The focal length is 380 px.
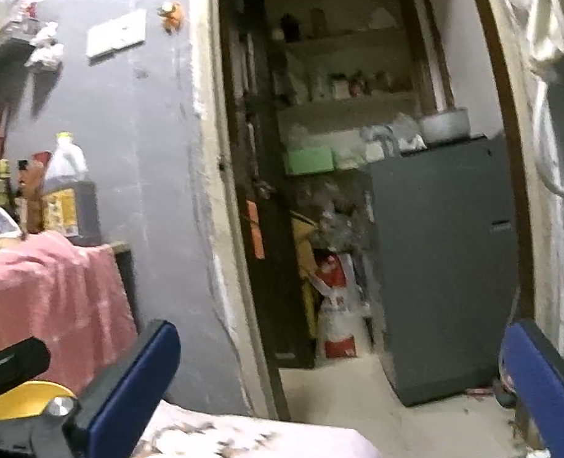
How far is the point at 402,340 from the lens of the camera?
3.691 ft

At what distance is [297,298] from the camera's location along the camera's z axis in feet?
5.403

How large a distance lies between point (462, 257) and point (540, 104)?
625 mm

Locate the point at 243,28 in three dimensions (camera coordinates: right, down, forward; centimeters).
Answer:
(-20.4, -91.9, 157.4)

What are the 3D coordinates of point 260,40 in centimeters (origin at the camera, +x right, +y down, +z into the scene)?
(-12.1, -85.0, 157.3)

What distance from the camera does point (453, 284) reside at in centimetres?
107.9

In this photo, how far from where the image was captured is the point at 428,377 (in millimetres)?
1136

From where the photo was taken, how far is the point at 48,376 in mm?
494

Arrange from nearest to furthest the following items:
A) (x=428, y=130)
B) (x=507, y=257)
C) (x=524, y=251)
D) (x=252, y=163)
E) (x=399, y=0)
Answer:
(x=524, y=251) < (x=507, y=257) < (x=428, y=130) < (x=252, y=163) < (x=399, y=0)

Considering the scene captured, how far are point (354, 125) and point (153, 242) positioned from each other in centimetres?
151.9

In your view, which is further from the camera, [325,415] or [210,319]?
[325,415]

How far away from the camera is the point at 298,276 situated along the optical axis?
1638 mm

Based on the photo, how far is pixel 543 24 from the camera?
51.3 centimetres

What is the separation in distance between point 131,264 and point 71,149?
0.294 m

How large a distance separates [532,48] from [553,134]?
21.3 centimetres

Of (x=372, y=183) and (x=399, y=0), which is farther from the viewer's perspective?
(x=399, y=0)

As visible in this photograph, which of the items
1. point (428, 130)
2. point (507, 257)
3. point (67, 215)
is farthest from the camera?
point (428, 130)

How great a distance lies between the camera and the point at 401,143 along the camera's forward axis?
72.49 inches

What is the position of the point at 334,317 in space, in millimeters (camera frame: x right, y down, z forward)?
(232, 401, 1673)

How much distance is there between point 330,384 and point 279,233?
2.219ft

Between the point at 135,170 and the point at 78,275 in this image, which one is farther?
the point at 135,170

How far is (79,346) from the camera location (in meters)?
0.580

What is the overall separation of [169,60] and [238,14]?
1.007 meters
